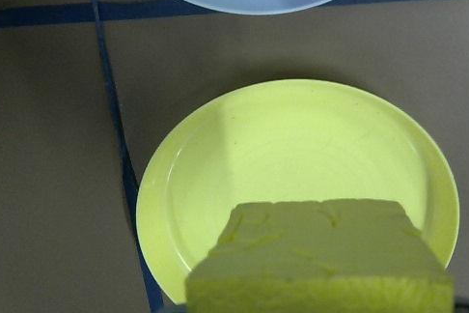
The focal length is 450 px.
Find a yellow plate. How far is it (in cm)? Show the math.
Pixel: (284, 140)
Opposite edges: (137, 204), (445, 160)
Size in the image = sqrt((445 - 137)^2 + (204 - 160)^2) = 311 px
Physical size: about 19.5 cm
Depth = focal length * physical size / size in the image = 450 * 19.5 / 311 = 28.2 cm
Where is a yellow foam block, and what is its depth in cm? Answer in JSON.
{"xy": [387, 290], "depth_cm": 10.3}
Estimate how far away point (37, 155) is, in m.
0.284
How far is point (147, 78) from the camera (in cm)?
26.7
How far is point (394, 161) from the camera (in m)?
0.283
